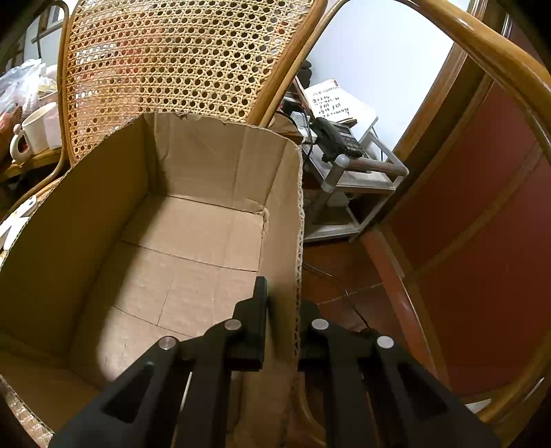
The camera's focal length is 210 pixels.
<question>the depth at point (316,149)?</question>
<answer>About 619 millimetres</answer>
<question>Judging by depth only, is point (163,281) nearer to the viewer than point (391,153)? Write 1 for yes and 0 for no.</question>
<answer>1</answer>
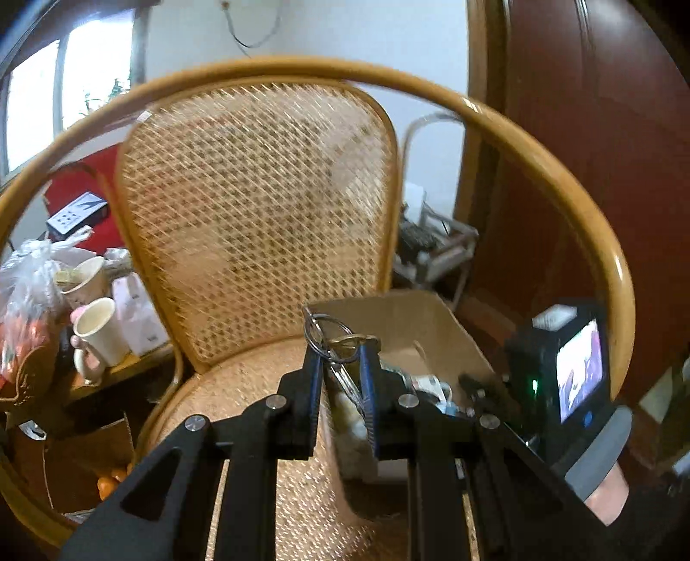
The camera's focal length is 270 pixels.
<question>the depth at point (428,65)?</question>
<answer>About 728 millimetres</answer>
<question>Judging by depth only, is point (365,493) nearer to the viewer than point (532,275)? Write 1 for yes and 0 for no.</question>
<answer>1</answer>
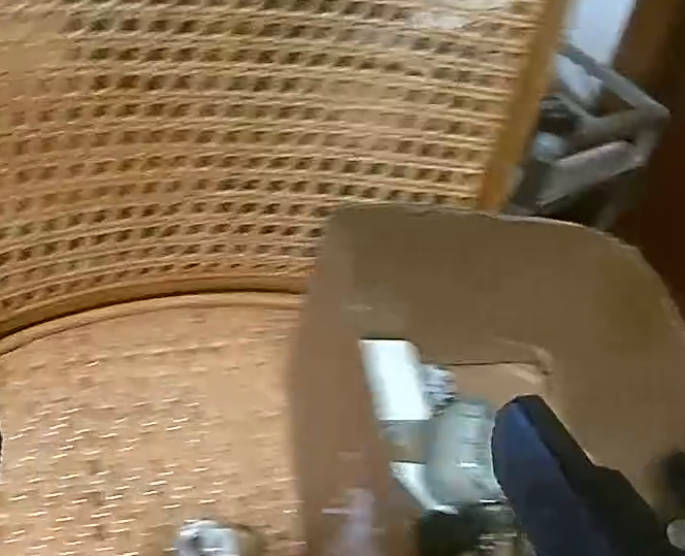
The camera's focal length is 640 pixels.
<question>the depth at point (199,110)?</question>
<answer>About 306 millimetres</answer>
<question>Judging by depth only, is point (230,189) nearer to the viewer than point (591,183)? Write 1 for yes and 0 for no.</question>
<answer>1</answer>
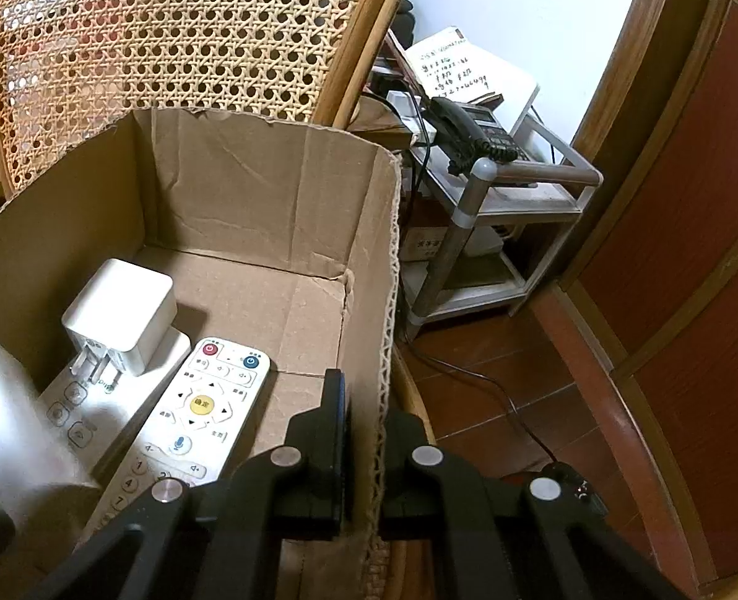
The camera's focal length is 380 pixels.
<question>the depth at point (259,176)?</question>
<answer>About 206 millimetres</answer>
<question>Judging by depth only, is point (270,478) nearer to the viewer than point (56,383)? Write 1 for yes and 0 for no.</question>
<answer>1</answer>
